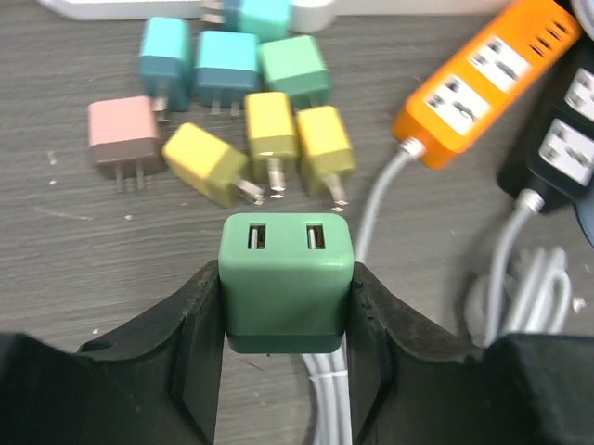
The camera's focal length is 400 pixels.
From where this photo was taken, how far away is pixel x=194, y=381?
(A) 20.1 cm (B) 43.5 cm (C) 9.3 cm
(C) 9.3 cm
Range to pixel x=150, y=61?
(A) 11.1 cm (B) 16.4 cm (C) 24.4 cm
(C) 24.4 cm
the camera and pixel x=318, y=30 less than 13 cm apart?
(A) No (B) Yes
(A) No
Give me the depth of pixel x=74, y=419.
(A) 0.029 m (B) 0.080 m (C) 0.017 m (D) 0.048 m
(D) 0.048 m
